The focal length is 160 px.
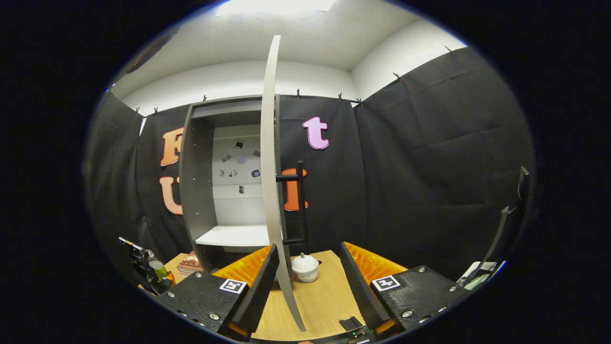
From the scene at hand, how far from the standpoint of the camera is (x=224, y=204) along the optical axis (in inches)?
22.87

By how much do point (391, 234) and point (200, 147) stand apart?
1.03 meters

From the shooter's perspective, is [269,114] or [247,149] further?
[247,149]

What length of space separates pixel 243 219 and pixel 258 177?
217mm

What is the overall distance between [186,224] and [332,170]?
0.72m

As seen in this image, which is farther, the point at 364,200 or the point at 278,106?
the point at 364,200

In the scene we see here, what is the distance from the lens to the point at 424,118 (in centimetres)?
53.0

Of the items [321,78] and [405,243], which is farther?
[321,78]

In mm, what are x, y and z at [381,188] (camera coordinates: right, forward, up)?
(426, 787, -81)

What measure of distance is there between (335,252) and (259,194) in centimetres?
57.5

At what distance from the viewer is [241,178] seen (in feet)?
2.04

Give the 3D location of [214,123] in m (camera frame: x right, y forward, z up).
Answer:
(-0.374, 0.508, 0.239)

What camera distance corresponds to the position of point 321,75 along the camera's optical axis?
1.14m

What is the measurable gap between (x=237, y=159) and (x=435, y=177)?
89.4 centimetres

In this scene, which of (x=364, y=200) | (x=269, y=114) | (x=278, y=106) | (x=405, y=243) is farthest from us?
(x=364, y=200)

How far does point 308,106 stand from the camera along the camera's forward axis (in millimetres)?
811

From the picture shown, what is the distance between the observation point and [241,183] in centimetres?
62.0

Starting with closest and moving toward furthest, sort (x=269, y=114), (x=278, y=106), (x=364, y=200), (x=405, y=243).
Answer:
(x=269, y=114) < (x=278, y=106) < (x=405, y=243) < (x=364, y=200)

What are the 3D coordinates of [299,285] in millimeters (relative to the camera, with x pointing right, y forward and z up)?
(-27, 447, -479)

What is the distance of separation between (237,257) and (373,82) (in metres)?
1.58

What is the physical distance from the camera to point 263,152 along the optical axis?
0.446 ft

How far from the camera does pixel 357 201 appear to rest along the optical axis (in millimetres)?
837

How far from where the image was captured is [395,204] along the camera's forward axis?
69.7 cm
